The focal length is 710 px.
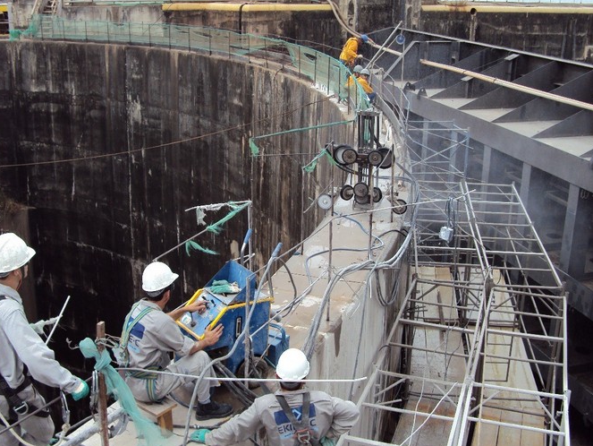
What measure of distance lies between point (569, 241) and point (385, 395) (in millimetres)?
4857

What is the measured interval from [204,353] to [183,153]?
15.5 metres

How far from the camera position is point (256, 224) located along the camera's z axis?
17366 millimetres

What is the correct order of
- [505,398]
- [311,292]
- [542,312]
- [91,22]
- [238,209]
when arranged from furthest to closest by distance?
[91,22], [542,312], [505,398], [311,292], [238,209]

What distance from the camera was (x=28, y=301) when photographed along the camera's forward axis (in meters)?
23.5

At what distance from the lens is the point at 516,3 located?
102 ft

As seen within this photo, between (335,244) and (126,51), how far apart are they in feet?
47.8

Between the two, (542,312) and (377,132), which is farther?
(542,312)

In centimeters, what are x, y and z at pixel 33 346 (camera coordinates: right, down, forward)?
(-156, 73, 416)

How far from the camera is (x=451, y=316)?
10689 millimetres

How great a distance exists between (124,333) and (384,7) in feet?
63.3

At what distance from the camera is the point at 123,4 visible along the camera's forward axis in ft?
84.6

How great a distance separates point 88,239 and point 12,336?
19.4 metres

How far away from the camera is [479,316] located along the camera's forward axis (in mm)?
7828

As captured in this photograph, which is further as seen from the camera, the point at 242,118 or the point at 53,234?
the point at 53,234

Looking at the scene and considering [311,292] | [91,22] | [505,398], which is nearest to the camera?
[311,292]

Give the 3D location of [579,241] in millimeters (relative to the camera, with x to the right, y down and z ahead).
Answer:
(4891, 318, 12257)

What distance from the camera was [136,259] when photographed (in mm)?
21793

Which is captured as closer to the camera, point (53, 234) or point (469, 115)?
point (469, 115)

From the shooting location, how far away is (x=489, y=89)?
1839 centimetres

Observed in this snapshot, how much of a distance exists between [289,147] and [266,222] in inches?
76.2

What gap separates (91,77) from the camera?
22347 millimetres

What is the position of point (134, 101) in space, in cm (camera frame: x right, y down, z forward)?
(-491, -367, 2136)
